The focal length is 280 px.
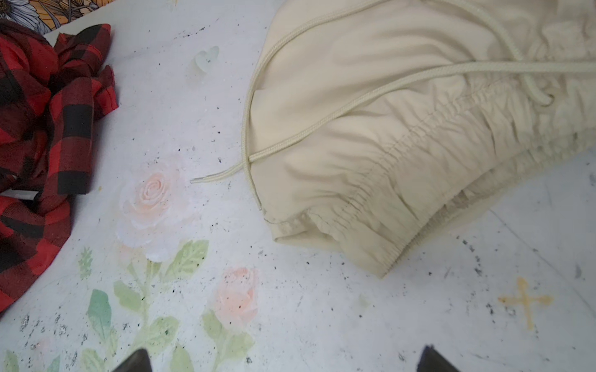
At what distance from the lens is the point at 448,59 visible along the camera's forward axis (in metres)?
0.18

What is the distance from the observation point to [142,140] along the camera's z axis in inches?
13.08

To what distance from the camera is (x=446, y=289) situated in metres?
0.19

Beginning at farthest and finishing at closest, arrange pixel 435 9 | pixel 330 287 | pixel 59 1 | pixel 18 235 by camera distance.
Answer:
pixel 59 1 → pixel 18 235 → pixel 330 287 → pixel 435 9

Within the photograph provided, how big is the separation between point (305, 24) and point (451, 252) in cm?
20.3

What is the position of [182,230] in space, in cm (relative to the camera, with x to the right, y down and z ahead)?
(-11.4, 4.2, 27.1)

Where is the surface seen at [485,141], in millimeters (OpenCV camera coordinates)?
(107, -23, 169)

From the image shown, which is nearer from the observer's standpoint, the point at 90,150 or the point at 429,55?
the point at 429,55

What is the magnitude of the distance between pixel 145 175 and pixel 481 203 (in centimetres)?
31.9

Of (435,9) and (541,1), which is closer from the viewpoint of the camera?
(541,1)

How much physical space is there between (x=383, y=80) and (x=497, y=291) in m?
0.14

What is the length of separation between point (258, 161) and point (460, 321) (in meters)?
0.18

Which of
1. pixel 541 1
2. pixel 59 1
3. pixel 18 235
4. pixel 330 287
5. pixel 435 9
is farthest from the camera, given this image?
pixel 59 1

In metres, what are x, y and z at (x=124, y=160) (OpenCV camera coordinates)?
(-0.211, -0.029, 0.333)

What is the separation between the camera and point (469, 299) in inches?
7.10

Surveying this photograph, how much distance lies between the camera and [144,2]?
0.42m

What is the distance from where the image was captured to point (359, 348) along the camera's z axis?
0.626 feet

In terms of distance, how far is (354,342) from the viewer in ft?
0.63

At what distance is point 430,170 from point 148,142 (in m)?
0.30

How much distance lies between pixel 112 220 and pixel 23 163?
118 millimetres

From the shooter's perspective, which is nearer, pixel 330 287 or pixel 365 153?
pixel 365 153

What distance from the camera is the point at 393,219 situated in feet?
0.57

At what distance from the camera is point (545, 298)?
0.554 feet
